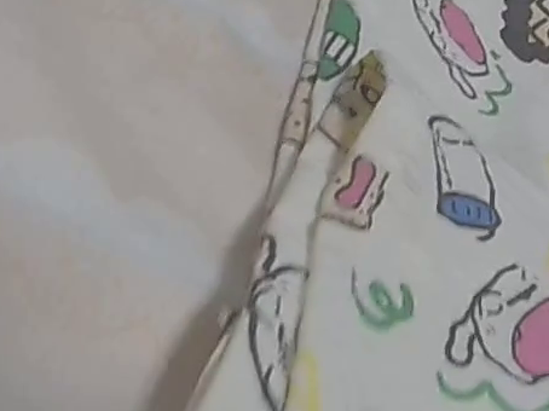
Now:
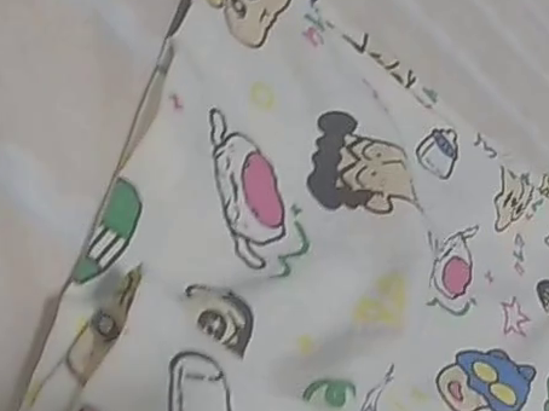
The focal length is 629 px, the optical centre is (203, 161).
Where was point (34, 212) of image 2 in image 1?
[192, 290]
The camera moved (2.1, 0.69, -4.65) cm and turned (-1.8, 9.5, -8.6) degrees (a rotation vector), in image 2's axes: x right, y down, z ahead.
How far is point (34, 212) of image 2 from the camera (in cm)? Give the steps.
Same point in image 1: (192, 290)
Lens distortion: small
Without the rotation = (192, 290) rotated by (1.8, -9.5, 8.6) degrees = (69, 261)
Parallax in y = 261 - 212 = 49 px
Pixels from centre = 261 - 161 = 100 px
Depth = (focal length × move down - pixels from centre × move ahead) / parallax = (629 × 0.69 - 100 × (-4.65)) / 49 = (434.01 - (-465)) / 49 = 899.01 / 49 = 18.3 cm
